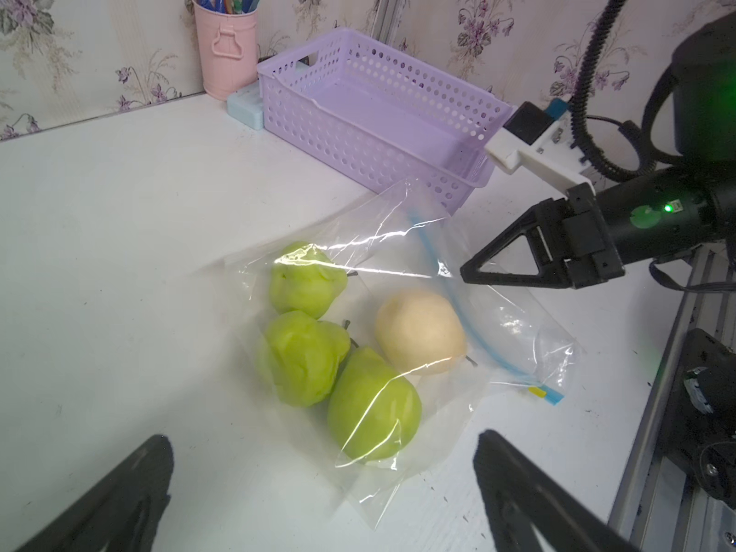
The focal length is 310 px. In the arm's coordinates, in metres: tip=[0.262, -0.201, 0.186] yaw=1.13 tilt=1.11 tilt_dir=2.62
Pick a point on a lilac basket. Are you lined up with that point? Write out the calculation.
Lilac basket: pixel (365, 148)
Spot straight below the gripper: (287, 488)
Error right in the image ≈ 0.074 m
Error up in the image ≈ 0.351 m
Image right, in the arm's axes = (cos(yaw), sin(yaw)) = (cos(1.13), sin(1.13)) = (0.427, 0.904)
Image up, in the arm's axes = (-sin(yaw), cos(yaw)) = (-0.904, 0.427)
Move = error right * image right + error up * image up = 0.074 * (0.427, 0.904) + 0.351 * (-0.904, 0.427) = (-0.286, 0.217) m
New position = tip + move = (0.262, -0.201) + (-0.286, 0.217) = (-0.024, 0.016) m
Distance to move = sqrt((-0.286)^2 + 0.217^2) = 0.359 m
Lined up (within 0.02 m)? 0.359 >= 0.02, so no
